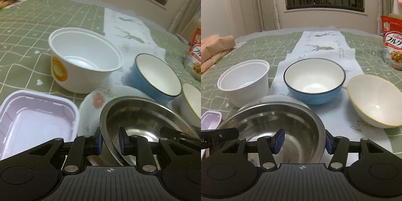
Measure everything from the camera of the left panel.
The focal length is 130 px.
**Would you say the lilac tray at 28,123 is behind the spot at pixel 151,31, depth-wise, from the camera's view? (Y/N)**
N.

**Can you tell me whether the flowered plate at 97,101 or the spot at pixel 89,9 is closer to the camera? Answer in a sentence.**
Out of the flowered plate at 97,101 and the spot at pixel 89,9, closest to the camera is the flowered plate at 97,101.

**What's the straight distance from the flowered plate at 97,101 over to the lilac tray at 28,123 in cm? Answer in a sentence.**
The actual distance between the flowered plate at 97,101 and the lilac tray at 28,123 is close to 12.3 cm.

